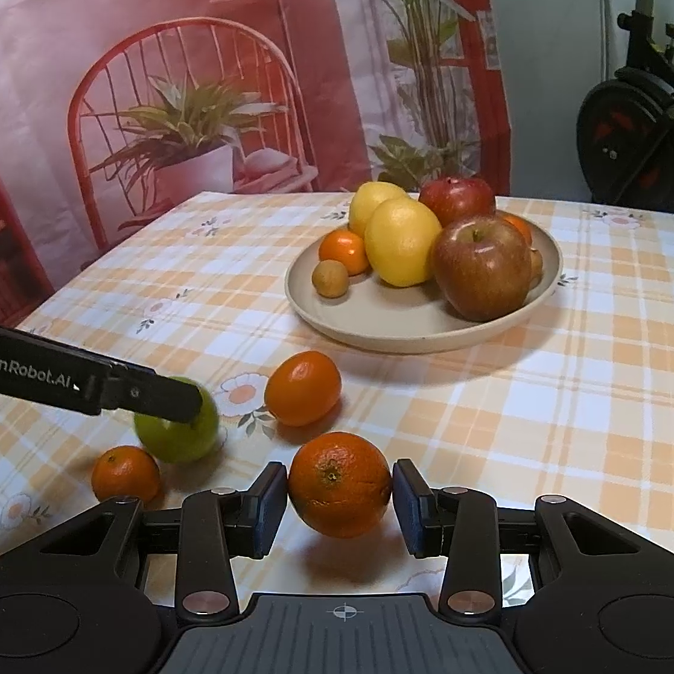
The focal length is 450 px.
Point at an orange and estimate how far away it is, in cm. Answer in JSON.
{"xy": [338, 484], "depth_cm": 13.1}
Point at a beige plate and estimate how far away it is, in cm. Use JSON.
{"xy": [378, 317], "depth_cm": 29.8}
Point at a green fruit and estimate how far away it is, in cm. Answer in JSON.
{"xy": [171, 443], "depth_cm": 20.8}
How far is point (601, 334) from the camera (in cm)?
24.2
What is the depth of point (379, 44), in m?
0.700
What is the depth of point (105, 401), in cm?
15.5
